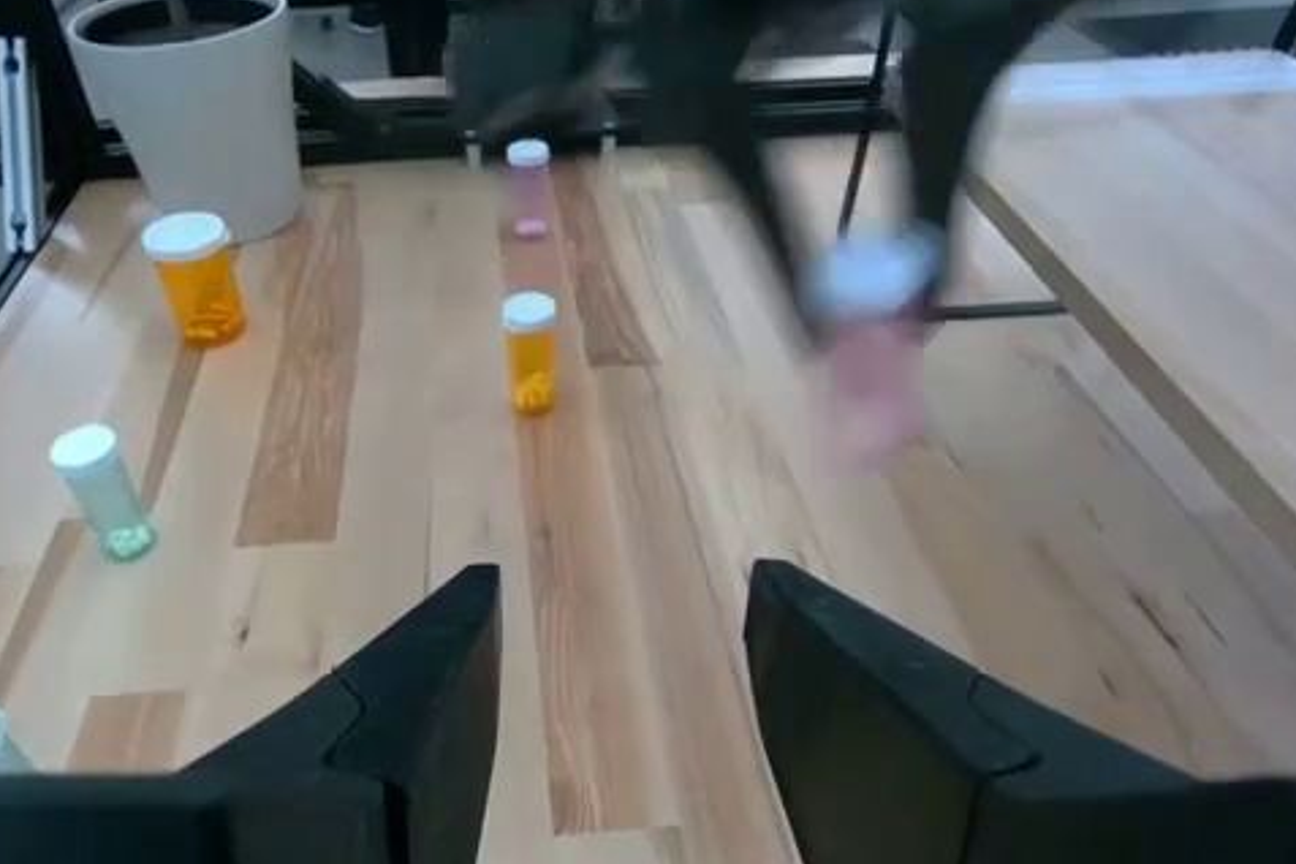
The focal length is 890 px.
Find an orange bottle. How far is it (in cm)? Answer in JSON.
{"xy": [186, 240], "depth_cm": 48.4}
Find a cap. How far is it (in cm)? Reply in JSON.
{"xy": [88, 444], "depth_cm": 36.4}
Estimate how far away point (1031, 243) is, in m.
0.311
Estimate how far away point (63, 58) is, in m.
0.631
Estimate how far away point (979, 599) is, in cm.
37.0
